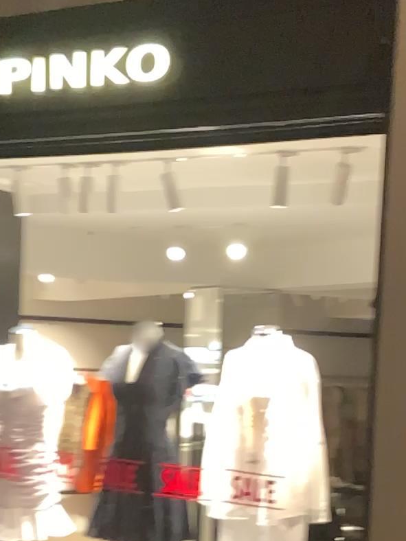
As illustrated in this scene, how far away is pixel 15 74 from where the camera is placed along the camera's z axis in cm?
454

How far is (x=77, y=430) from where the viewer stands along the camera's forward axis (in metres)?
4.75

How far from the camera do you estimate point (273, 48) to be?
3.98 metres

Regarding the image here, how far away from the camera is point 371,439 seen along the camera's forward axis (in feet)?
11.9

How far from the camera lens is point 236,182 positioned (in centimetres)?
486

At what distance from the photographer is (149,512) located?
15.1ft

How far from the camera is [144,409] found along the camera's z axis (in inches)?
185

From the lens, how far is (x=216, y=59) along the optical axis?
13.4ft

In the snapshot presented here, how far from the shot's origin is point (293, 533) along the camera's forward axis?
440 cm
